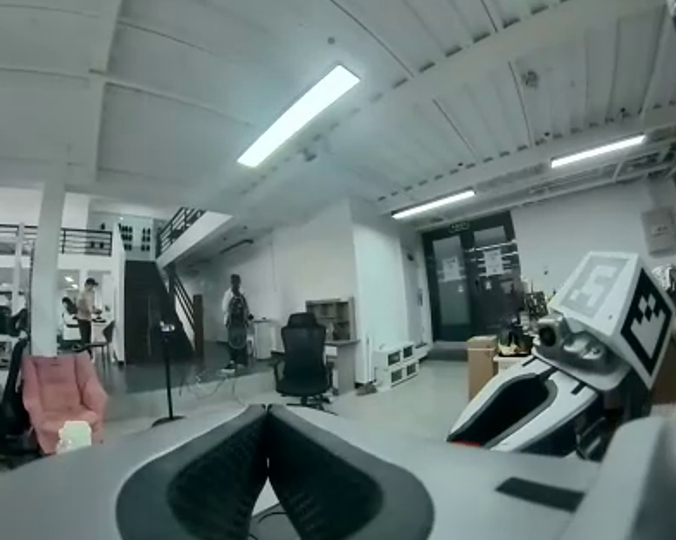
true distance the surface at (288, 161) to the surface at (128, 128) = 1.72 m.
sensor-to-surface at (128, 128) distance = 1.69 m.
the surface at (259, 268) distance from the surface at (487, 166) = 4.20 m.
